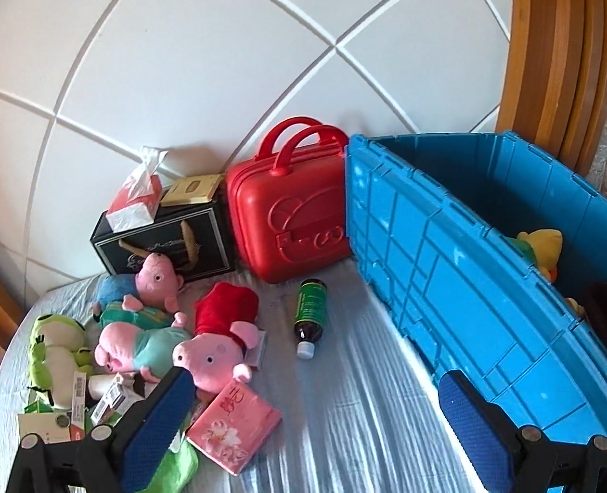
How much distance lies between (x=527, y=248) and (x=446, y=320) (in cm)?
29.6

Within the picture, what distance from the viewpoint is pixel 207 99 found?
1.695 ft

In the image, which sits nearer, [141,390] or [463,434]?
[463,434]

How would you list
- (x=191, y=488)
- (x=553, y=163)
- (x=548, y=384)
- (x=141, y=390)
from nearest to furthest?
(x=548, y=384) < (x=191, y=488) < (x=141, y=390) < (x=553, y=163)

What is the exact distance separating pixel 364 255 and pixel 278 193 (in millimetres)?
170

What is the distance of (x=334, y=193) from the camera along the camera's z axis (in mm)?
508

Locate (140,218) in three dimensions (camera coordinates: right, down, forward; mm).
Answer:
(-288, -58, 470)

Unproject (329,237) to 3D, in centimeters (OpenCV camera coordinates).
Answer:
(4.8, -1.7, 56.5)

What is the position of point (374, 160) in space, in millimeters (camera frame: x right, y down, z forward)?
(92, -115, 374)

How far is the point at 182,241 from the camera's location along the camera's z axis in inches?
21.69

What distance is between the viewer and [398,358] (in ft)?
1.505

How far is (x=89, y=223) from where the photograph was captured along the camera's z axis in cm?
59.2

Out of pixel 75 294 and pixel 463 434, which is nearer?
pixel 463 434

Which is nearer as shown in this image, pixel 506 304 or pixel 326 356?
pixel 506 304

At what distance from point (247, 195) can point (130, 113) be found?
12.79 inches

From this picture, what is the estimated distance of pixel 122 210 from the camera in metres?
0.450

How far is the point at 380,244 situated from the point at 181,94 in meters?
0.466

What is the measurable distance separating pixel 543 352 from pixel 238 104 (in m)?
0.614

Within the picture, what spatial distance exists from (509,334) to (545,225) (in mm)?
426

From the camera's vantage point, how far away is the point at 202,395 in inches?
16.03

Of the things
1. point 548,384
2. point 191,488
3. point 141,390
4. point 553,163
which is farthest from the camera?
point 553,163

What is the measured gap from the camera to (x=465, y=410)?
0.078 meters

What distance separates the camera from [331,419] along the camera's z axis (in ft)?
1.271
